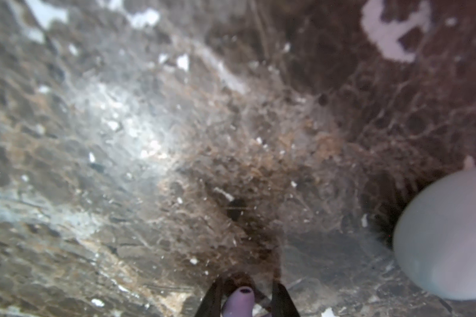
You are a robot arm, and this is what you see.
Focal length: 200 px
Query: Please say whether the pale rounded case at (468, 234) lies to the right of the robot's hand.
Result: yes
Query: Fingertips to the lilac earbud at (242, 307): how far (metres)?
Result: 0.006 m
